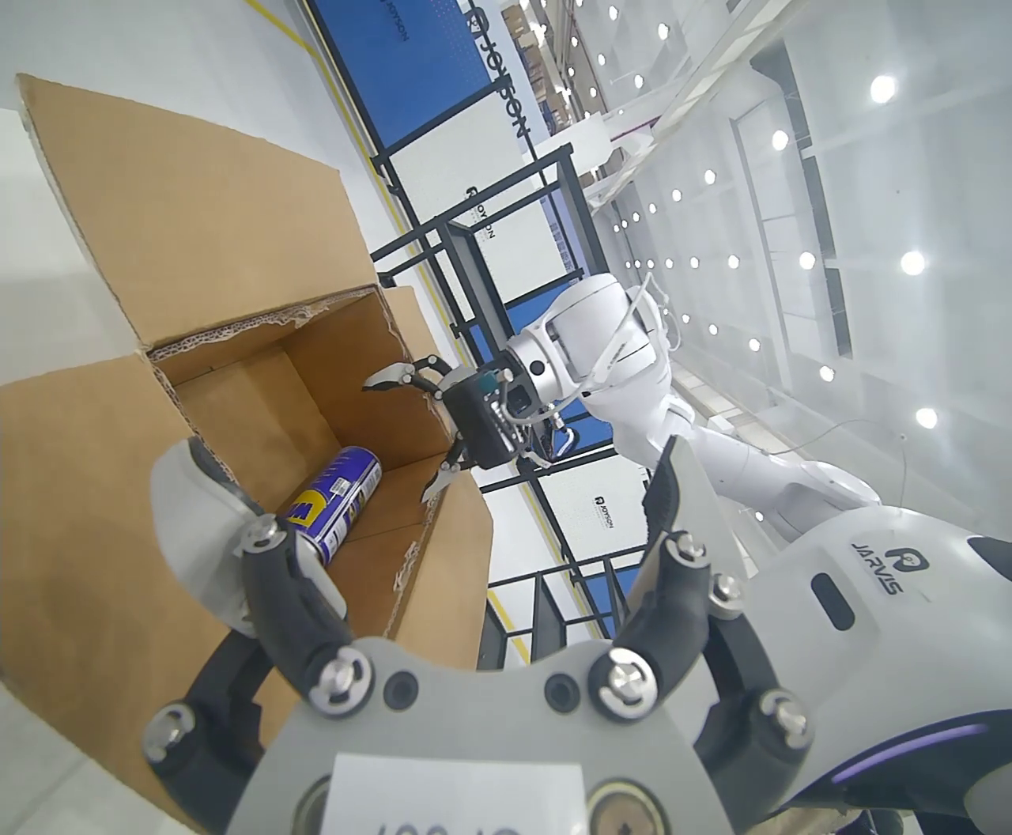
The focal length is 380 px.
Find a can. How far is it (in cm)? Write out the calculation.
Pixel: (337, 504)
Endpoints: (314, 478), (357, 515)
Size in pixels = √((357 − 314)² + (515 − 478)²) = 57 px
Real size ≈ 6.0 cm
Depth = focal length × real size ÷ size in pixels = 380 × 6.0 ÷ 57 = 40.0 cm
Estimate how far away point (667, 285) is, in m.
5.973
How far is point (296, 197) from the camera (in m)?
0.300
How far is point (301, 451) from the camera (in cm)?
44.7
